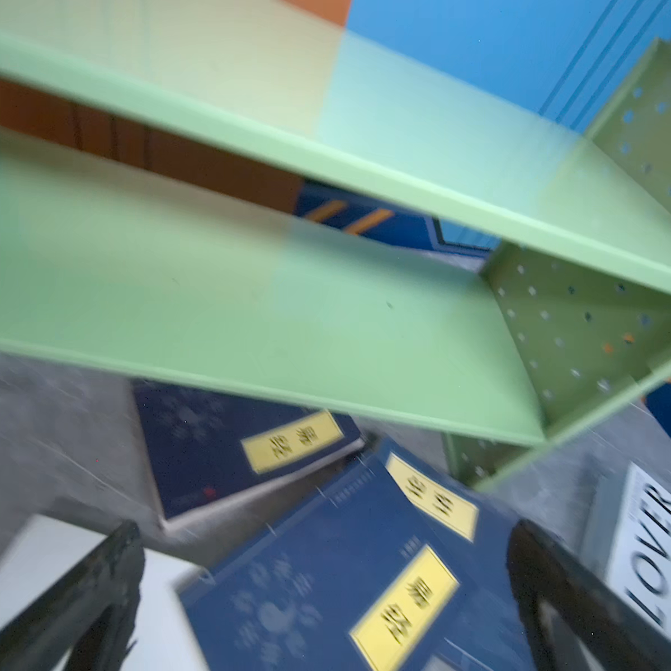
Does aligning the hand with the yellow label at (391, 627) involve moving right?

Yes

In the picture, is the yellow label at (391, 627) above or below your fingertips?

Below

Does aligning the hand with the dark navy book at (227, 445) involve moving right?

No

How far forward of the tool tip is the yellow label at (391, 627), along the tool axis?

About 8.4 centimetres

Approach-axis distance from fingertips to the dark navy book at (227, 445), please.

About 19.3 centimetres

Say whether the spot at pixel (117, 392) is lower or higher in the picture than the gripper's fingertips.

Higher

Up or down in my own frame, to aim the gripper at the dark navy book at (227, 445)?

Down

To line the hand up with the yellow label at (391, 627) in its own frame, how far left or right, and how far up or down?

4.6 centimetres to the right; 20.2 centimetres down

